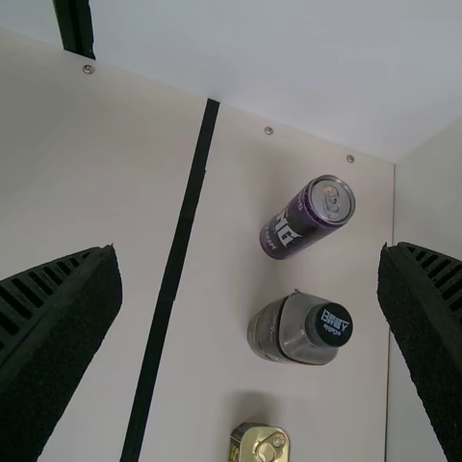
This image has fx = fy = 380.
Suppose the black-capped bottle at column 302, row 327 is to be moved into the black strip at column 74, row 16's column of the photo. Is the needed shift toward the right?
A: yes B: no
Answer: B
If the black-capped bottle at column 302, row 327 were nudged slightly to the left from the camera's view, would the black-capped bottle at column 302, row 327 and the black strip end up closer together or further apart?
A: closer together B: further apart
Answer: A
